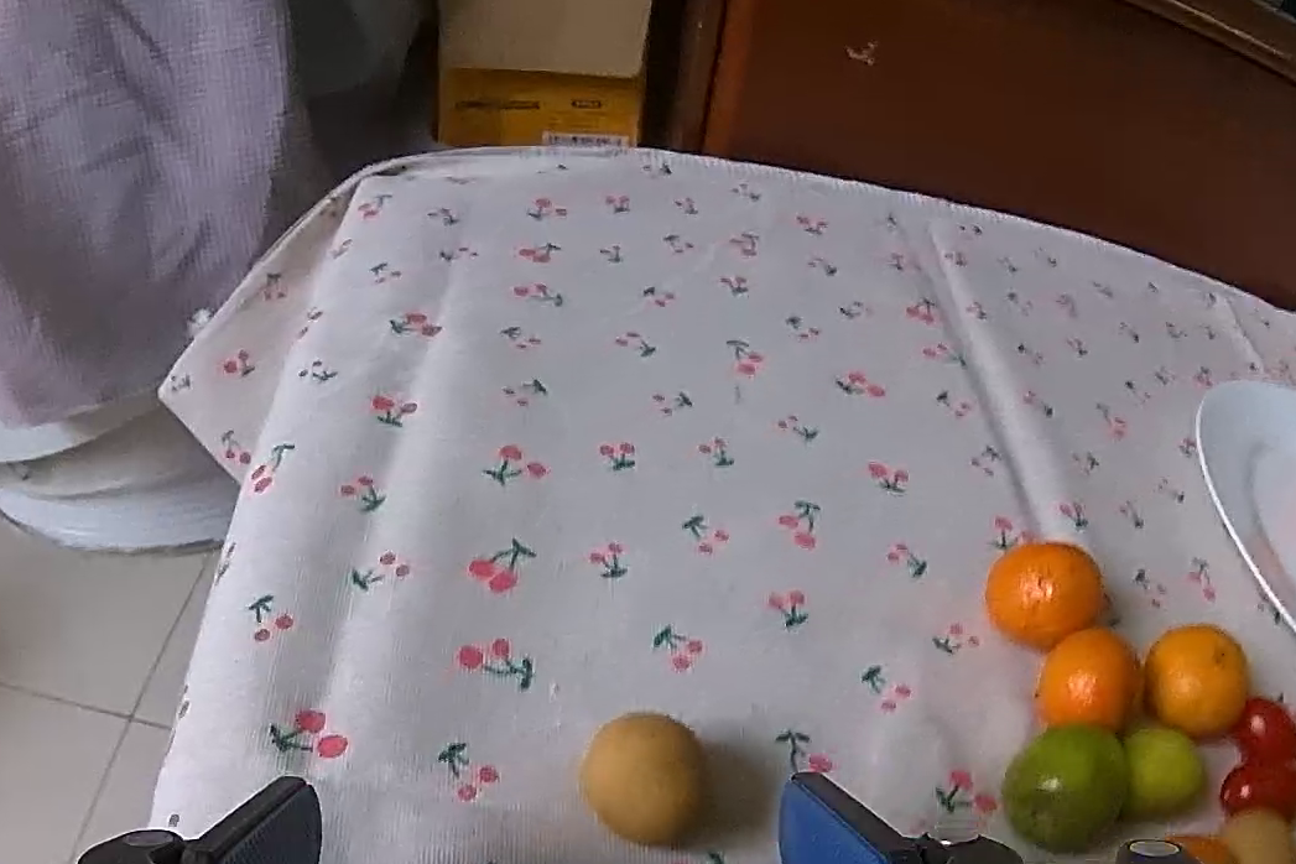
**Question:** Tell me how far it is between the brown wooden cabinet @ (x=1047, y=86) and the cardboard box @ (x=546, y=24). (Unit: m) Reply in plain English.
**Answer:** Straight-line distance, the brown wooden cabinet @ (x=1047, y=86) to the cardboard box @ (x=546, y=24): 0.278 m.

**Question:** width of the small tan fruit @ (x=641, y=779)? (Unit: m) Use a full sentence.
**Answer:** Side to side, the width of the small tan fruit @ (x=641, y=779) is about 0.026 m.

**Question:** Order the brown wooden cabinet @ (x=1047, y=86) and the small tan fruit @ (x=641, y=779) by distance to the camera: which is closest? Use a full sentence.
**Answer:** Depth-wise, of the brown wooden cabinet @ (x=1047, y=86) and the small tan fruit @ (x=641, y=779), the nearer is the small tan fruit.

